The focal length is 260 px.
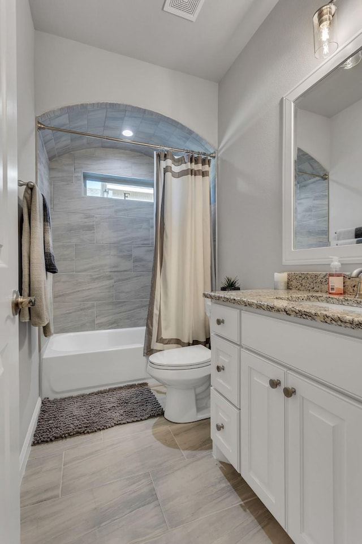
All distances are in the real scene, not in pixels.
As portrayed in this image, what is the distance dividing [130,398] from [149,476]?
78 cm

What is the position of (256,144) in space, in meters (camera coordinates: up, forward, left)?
(0.90, 1.82, -0.53)

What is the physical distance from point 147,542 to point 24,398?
3.01 ft

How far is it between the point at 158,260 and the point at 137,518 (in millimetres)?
1595

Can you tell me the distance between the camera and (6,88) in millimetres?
711

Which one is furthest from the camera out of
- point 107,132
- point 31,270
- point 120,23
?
point 107,132

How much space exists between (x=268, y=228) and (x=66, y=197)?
2.27 meters

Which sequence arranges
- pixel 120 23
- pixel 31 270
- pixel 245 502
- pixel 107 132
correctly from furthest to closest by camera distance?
pixel 107 132
pixel 120 23
pixel 31 270
pixel 245 502

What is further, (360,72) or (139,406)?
(139,406)

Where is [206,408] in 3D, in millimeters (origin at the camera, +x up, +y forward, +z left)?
(-972, 1839, -183)

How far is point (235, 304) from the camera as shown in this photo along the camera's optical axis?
1146mm

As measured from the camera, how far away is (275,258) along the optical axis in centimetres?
166

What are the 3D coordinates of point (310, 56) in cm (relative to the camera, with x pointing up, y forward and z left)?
(117, 140, -70)

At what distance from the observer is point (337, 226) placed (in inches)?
49.2

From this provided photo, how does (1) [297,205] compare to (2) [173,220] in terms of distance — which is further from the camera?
(2) [173,220]

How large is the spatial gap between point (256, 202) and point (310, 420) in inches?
56.0

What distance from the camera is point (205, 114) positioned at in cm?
234

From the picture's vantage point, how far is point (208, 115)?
2.36 metres

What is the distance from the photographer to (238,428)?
111 centimetres

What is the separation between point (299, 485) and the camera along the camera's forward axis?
792 millimetres

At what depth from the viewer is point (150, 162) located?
10.7ft

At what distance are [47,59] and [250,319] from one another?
229 centimetres

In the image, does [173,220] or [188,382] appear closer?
[188,382]
